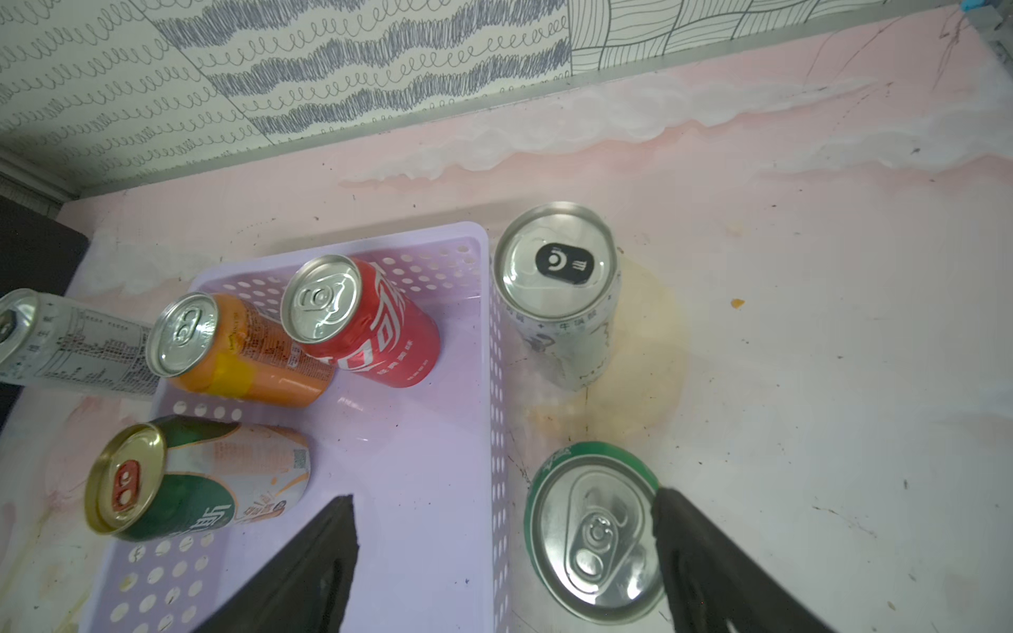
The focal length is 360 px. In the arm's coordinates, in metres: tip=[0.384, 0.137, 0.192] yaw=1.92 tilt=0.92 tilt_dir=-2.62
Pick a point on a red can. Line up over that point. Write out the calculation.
Red can: at (356, 324)
Going straight down, the gripper lands at: (536, 503)
Error right in the image ≈ -0.103 m
Error up in the image ≈ 0.086 m
Image right, in the arm's axes = (cos(yaw), sin(yaw)) = (cos(1.92), sin(1.92)) = (-0.342, 0.940)
Image up, in the arm's axes = (-sin(yaw), cos(yaw)) = (-0.940, -0.342)
Move = error right · image right + error up · image up = -0.103 · (-0.342, 0.940) + 0.086 · (-0.940, -0.342) = (-0.046, -0.126) m
New position = tip + move = (0.384, 0.137) + (-0.046, -0.126) = (0.338, 0.011) m
Distance to move = √((-0.046)² + (-0.126)²) = 0.134 m
Lined up already (within 0.02 m)? 0.134 ≥ 0.02, so no
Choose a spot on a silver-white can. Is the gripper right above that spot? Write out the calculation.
Silver-white can: at (557, 273)
Going straight down, the gripper lands at: (536, 503)
Error right in the image ≈ 0.017 m
Error up in the image ≈ 0.083 m
Image right, in the arm's axes = (cos(yaw), sin(yaw)) = (cos(1.92), sin(1.92)) = (-0.342, 0.940)
Image up, in the arm's axes = (-sin(yaw), cos(yaw)) = (-0.940, -0.342)
Move = error right · image right + error up · image up = 0.017 · (-0.342, 0.940) + 0.083 · (-0.940, -0.342) = (-0.084, -0.012) m
New position = tip + move = (0.384, 0.137) + (-0.084, -0.012) = (0.300, 0.125) m
Distance to move = √((-0.084)² + (-0.012)²) = 0.085 m
Lined up (within 0.02 m)? 0.085 ≥ 0.02, so no
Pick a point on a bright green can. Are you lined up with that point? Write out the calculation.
Bright green can: at (184, 473)
Going straight down, the gripper lands at: (536, 503)
Error right in the image ≈ -0.205 m
Error up in the image ≈ 0.011 m
Image right, in the arm's axes = (cos(yaw), sin(yaw)) = (cos(1.92), sin(1.92)) = (-0.342, 0.940)
Image up, in the arm's axes = (-sin(yaw), cos(yaw)) = (-0.940, -0.342)
Move = error right · image right + error up · image up = -0.205 · (-0.342, 0.940) + 0.011 · (-0.940, -0.342) = (0.060, -0.196) m
New position = tip + move = (0.384, 0.137) + (0.060, -0.196) = (0.444, -0.059) m
Distance to move = √(0.060² + (-0.196)²) = 0.205 m
Lined up (within 0.02 m)? 0.205 ≥ 0.02, so no
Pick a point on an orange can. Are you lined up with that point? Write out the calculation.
Orange can: at (219, 350)
Going straight down, the gripper lands at: (536, 503)
Error right in the image ≈ -0.201 m
Error up in the image ≈ 0.077 m
Image right, in the arm's axes = (cos(yaw), sin(yaw)) = (cos(1.92), sin(1.92)) = (-0.342, 0.940)
Image up, in the arm's axes = (-sin(yaw), cos(yaw)) = (-0.940, -0.342)
Move = error right · image right + error up · image up = -0.201 · (-0.342, 0.940) + 0.077 · (-0.940, -0.342) = (-0.004, -0.215) m
New position = tip + move = (0.384, 0.137) + (-0.004, -0.215) = (0.380, -0.078) m
Distance to move = √((-0.004)² + (-0.215)²) = 0.215 m
Lined up (within 0.02 m)? 0.215 ≥ 0.02, so no
